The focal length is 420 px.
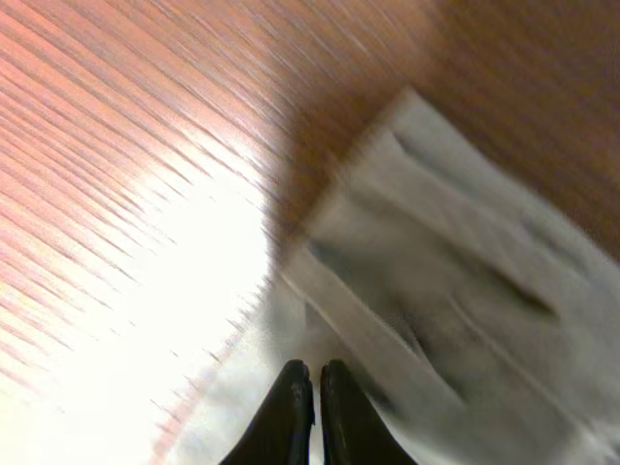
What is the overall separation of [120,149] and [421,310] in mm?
89

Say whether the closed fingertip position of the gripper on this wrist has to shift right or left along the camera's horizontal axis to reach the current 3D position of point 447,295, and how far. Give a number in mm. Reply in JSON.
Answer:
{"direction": "right", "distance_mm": 37}

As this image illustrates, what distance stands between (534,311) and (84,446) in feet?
0.47

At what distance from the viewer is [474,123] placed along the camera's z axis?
9.9cm

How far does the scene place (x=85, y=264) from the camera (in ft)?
0.38

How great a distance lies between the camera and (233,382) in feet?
0.41

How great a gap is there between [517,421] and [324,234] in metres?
0.08

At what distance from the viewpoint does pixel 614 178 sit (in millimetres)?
101

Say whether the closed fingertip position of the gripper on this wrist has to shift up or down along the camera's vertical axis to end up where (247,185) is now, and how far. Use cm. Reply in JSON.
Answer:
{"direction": "up", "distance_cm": 4.6}

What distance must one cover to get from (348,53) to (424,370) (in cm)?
8.7

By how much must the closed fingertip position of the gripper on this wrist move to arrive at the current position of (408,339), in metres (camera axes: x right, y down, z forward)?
(0.027, -0.004, 0.022)

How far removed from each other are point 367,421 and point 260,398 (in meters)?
0.07

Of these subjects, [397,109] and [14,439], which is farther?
[14,439]

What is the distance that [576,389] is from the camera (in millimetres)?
117

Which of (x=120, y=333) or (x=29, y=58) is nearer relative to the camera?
(x=29, y=58)

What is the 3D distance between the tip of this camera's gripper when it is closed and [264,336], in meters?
0.03

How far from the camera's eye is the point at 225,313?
11.8 cm

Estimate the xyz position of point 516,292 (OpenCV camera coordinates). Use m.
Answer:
(0.055, 0.016, 0.110)

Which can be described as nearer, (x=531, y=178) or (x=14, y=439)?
(x=531, y=178)

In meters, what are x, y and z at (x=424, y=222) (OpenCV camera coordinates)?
(0.029, -0.002, 0.106)

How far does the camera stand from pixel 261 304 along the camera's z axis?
11.6 centimetres

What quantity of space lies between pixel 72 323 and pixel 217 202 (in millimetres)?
58

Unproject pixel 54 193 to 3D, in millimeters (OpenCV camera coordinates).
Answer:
(-66, -10, 109)

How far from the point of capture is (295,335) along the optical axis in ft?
0.39

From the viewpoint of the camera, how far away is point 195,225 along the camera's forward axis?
0.11 meters
